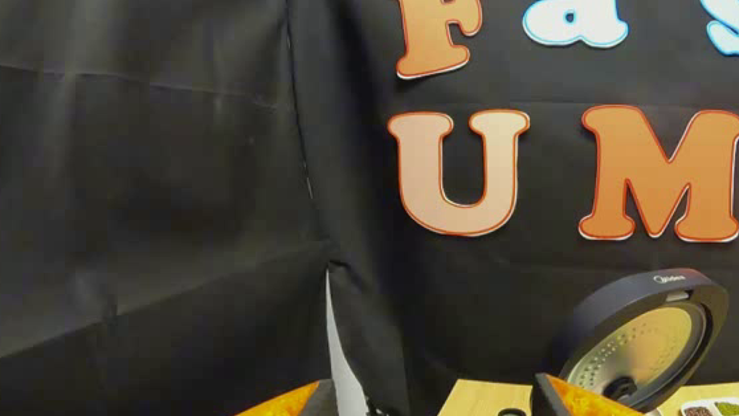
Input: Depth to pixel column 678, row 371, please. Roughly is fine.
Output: 35 cm
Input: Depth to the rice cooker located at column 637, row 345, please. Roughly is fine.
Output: 35 cm
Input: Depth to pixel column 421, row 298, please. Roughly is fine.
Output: 101 cm
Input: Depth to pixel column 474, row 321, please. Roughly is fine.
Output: 92 cm
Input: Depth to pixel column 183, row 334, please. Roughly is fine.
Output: 65 cm
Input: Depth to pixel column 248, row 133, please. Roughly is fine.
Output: 89 cm
